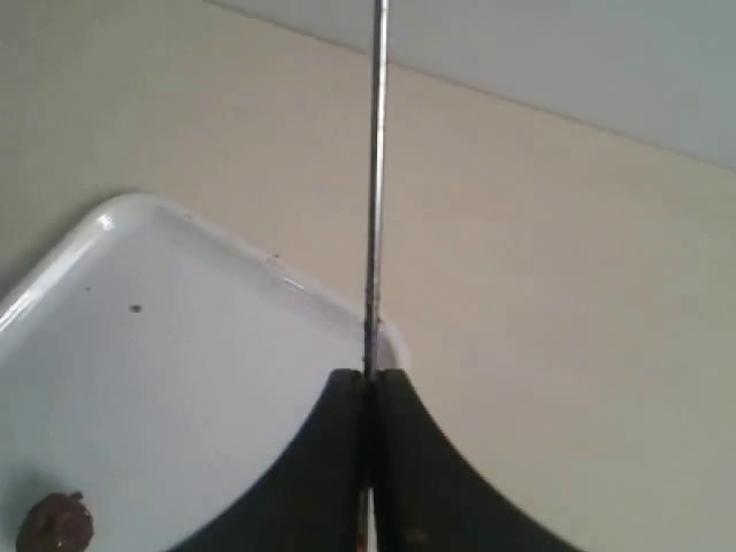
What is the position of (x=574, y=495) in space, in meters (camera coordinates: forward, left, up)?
(0.248, -0.090, -0.104)

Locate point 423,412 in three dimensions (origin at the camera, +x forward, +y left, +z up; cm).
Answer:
(9.7, -1.0, -2.7)

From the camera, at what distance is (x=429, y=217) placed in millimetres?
315

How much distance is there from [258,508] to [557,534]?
215mm

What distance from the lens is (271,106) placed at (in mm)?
351

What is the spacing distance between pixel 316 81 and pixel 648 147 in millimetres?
205

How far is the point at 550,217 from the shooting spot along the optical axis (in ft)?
1.034

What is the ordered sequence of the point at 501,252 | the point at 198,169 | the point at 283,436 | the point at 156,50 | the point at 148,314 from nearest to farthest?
1. the point at 283,436
2. the point at 148,314
3. the point at 501,252
4. the point at 198,169
5. the point at 156,50

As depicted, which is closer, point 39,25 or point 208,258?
point 208,258

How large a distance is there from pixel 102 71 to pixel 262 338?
211 mm

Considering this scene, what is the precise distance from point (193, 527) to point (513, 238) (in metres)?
0.208

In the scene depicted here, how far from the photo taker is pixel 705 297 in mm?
293

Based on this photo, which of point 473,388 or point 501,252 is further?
point 501,252

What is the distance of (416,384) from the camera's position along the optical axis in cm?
27.0

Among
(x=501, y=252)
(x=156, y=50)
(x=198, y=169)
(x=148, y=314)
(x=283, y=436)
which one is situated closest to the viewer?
(x=283, y=436)

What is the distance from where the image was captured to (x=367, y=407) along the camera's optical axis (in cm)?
10.1

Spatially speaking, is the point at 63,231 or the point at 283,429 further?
the point at 63,231

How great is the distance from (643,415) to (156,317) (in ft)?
0.778

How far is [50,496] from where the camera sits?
23.2 centimetres

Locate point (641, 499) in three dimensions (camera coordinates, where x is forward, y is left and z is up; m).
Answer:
(0.247, -0.119, -0.106)

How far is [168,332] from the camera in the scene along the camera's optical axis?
280mm

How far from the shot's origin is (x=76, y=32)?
1.238ft

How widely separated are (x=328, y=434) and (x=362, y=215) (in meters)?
0.231
